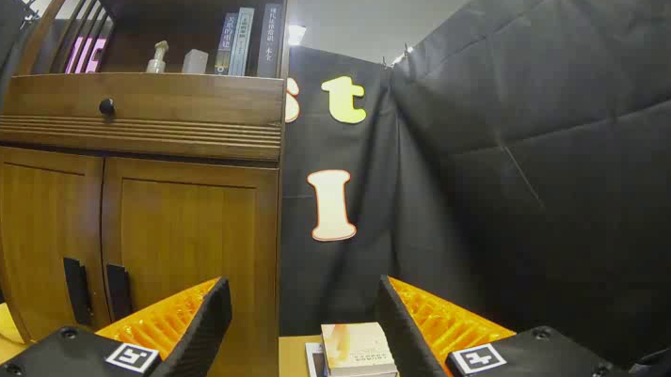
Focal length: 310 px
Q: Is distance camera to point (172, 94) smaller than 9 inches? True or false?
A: False
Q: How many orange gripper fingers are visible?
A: There are two orange gripper fingers.
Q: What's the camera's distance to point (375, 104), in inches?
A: 53.3 inches
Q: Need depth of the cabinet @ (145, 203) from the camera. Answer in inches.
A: 14.8 inches
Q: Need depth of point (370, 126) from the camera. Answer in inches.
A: 50.7 inches
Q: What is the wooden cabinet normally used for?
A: Storing things
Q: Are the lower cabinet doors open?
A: No, the lower cabinet doors are closed.
